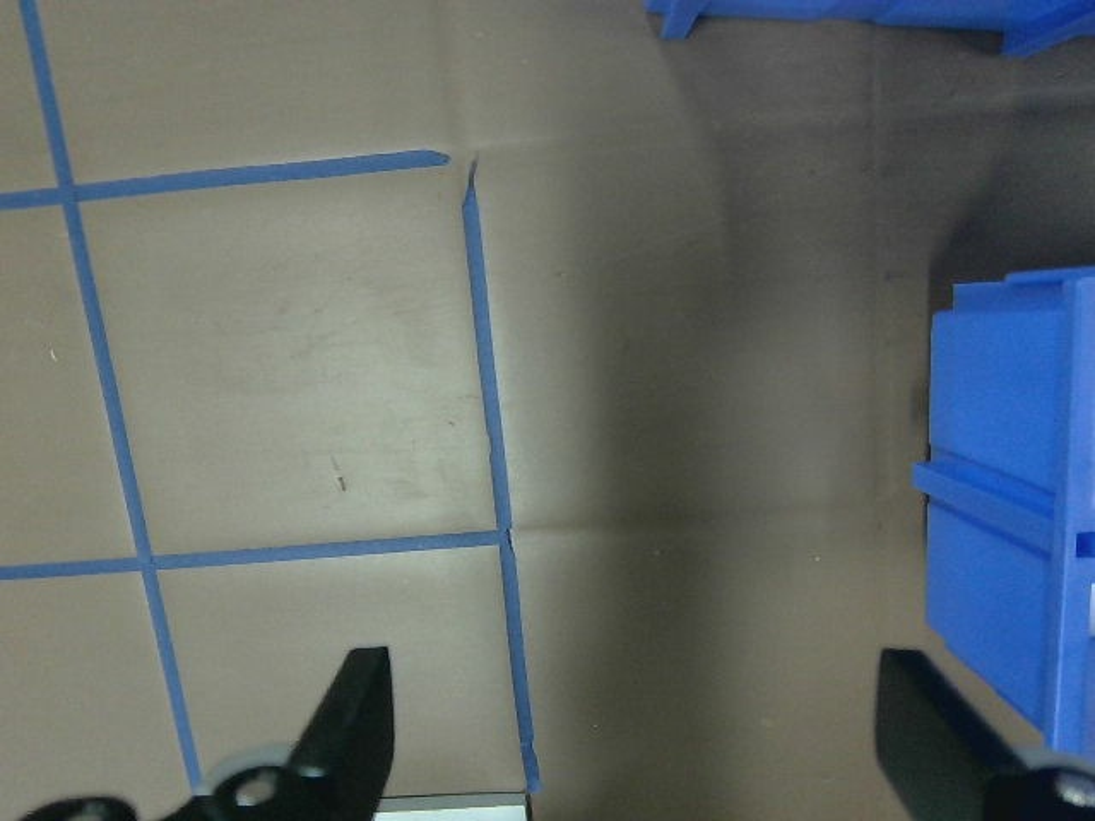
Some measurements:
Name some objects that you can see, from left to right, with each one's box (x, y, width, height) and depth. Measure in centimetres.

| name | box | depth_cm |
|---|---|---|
| blue tape | [0, 558, 140, 22] | 52.5 |
| blue tape | [0, 188, 62, 22] | 47.4 |
| blue tape | [154, 530, 347, 40] | 51.2 |
| blue plastic bin | [914, 267, 181, 491] | 36.8 |

